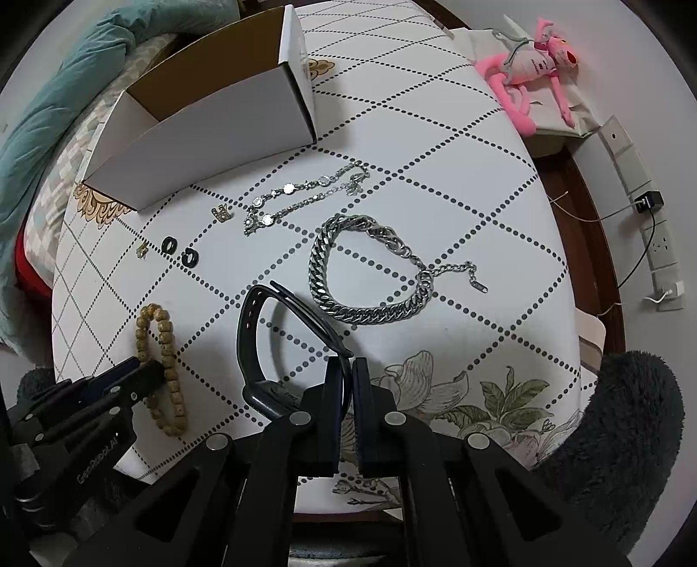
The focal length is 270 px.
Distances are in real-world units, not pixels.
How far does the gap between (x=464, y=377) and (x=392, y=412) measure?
7.7cm

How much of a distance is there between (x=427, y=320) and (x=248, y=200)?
0.445 ft

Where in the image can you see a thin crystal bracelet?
[301,196]

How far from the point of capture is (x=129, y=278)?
0.573 ft

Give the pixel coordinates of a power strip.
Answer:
(645, 205)

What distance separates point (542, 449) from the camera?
116 millimetres

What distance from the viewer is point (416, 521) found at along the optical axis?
0.038m

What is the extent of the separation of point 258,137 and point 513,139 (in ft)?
0.587

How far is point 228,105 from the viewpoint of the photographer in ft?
0.366

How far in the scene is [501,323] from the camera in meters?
0.132

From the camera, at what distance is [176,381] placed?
0.153 metres

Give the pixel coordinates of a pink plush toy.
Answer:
(532, 66)

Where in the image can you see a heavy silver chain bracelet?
(362,312)

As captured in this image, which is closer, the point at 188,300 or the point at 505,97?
the point at 188,300

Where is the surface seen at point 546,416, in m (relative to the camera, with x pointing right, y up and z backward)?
(0.123, -0.074, -0.119)

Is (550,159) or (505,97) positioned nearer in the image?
(505,97)

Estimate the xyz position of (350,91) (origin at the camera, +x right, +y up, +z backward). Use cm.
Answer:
(0.3, 16.1, -16.7)

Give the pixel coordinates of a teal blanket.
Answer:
(52,109)

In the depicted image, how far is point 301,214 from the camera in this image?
15.7cm

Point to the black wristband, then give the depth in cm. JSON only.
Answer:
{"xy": [248, 332], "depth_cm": 14.2}

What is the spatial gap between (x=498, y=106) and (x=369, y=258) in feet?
0.553

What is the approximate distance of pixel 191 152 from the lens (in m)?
0.141

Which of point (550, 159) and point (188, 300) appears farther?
point (550, 159)
